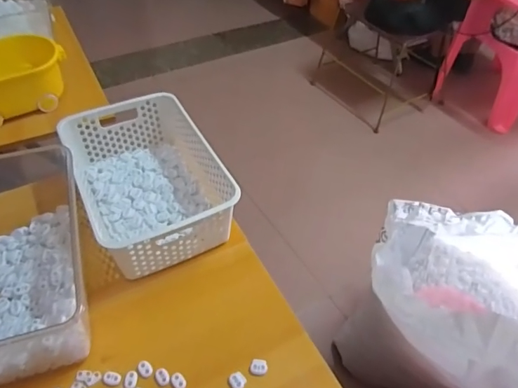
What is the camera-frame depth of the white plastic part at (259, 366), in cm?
56.2
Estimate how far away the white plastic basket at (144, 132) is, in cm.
71.1
